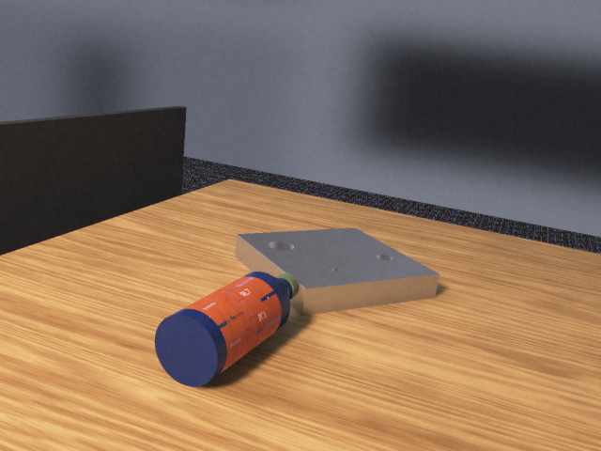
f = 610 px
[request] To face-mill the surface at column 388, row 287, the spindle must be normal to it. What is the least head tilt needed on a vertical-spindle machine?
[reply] approx. 90°
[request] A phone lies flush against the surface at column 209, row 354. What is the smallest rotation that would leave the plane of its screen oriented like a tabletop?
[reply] approx. 90°
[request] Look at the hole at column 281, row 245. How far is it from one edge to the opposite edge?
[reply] approx. 36 mm
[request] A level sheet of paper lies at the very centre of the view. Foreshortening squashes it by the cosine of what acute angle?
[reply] approx. 74°
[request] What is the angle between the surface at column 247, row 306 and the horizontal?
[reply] approx. 40°
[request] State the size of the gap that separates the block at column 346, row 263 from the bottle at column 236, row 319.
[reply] approx. 7 mm
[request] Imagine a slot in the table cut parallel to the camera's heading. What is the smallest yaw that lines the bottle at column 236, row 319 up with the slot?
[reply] approx. 24°
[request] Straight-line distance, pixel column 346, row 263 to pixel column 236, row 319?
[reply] approx. 274 mm
